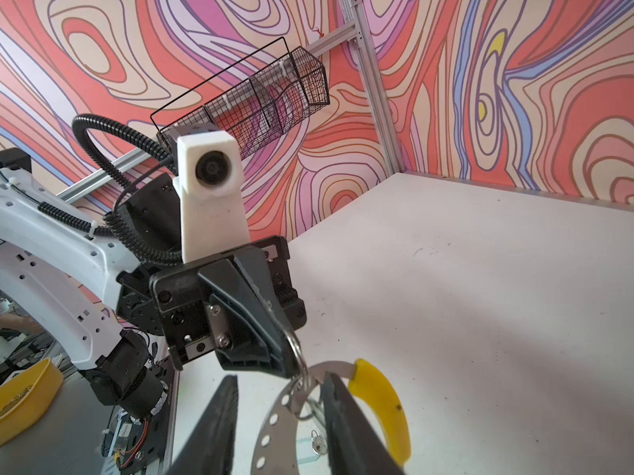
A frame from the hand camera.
**Question:** depth from camera for the glossy yellow plastic sleeve at [385, 407]
Round it.
**Answer:** Close to 12 centimetres.

**Question:** Find the distance between point [329, 48] and point [483, 435]. Round it.
**Answer:** I'd say 74 centimetres.

**Question:** the camera and point [451, 18] less than 100 centimetres apart?
**Answer:** yes

**Question:** From this vantage point, how far off is point [329, 48]? Round it.
**Answer:** Depth: 67 centimetres.

